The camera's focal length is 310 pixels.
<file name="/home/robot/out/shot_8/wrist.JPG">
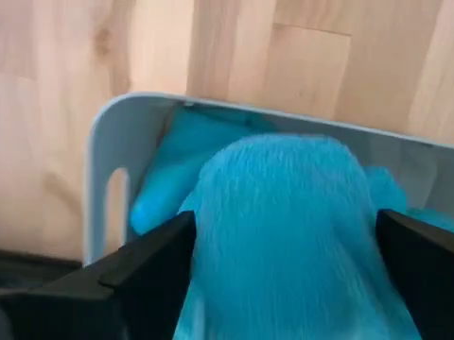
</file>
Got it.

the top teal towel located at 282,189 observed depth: 3.8 in
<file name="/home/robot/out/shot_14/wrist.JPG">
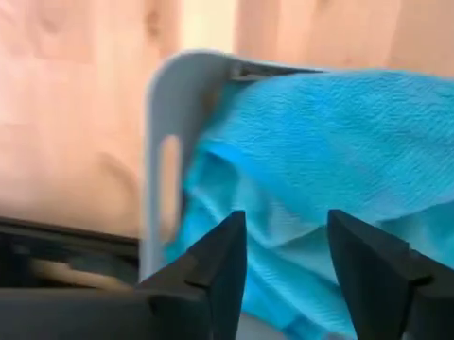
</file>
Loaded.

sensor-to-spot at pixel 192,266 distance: 2.6 in
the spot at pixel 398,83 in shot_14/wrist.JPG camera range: 4.8 in
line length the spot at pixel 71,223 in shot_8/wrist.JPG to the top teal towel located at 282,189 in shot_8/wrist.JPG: 7.1 in
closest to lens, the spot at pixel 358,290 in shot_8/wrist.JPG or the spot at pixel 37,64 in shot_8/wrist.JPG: The spot at pixel 358,290 in shot_8/wrist.JPG
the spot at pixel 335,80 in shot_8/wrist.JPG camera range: 7.2 in
